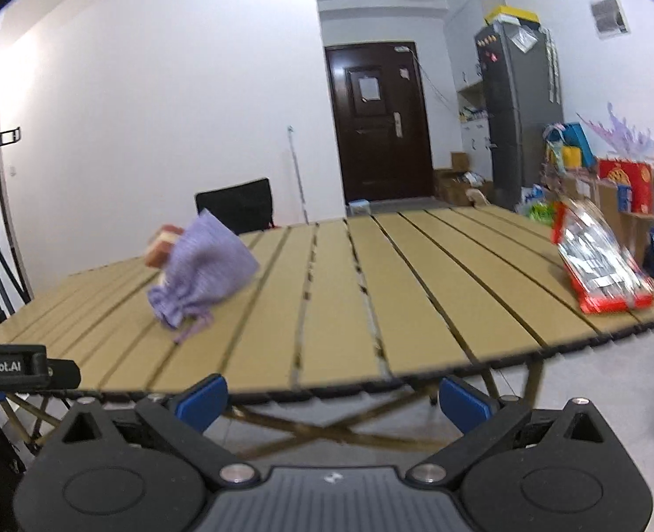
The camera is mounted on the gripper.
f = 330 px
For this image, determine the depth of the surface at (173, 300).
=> 30.4 cm
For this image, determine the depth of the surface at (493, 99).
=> 235.7 cm
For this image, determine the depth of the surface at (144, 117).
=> 170.3 cm
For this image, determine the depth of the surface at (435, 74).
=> 355.1 cm
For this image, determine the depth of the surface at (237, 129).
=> 174.6 cm
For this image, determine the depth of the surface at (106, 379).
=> 22.8 cm
